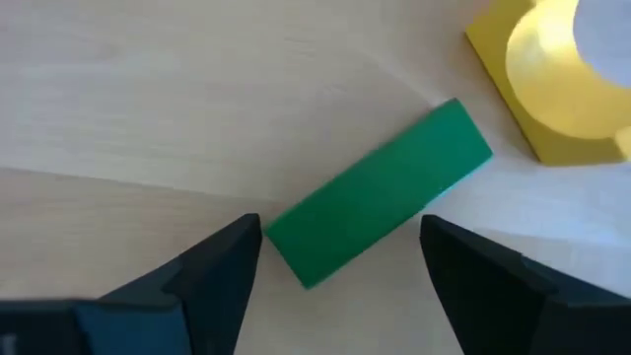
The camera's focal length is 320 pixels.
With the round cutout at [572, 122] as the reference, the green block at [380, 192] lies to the left in the picture.
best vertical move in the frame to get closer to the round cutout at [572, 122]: up
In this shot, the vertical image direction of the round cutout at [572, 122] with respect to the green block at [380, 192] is up.
